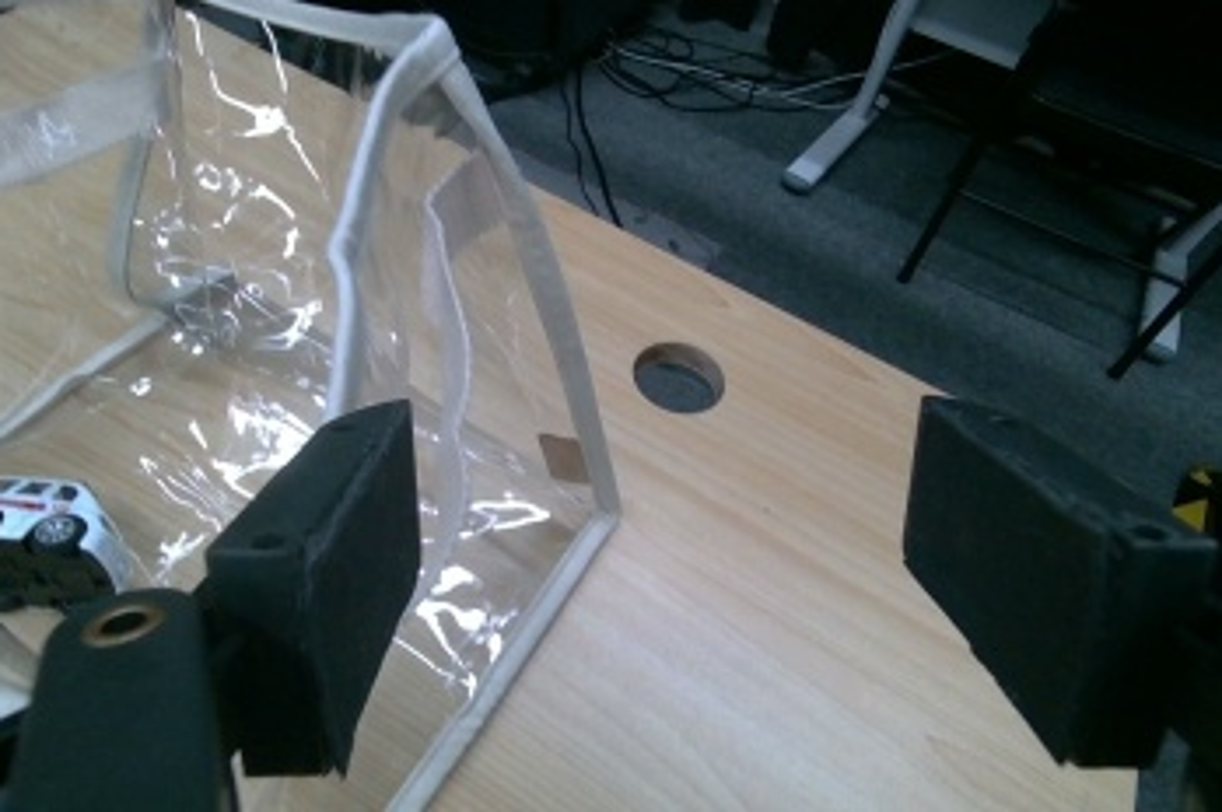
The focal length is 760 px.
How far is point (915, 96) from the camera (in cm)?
180.9
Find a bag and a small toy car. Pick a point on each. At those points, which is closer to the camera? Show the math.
Bag: pixel (204, 243), depth: about 37.3 cm
Small toy car: pixel (22, 540), depth: about 25.4 cm
Compare the depths: 25.4 < 37.3
Closer to the camera: small toy car
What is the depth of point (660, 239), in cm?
141.5
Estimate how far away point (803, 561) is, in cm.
34.2
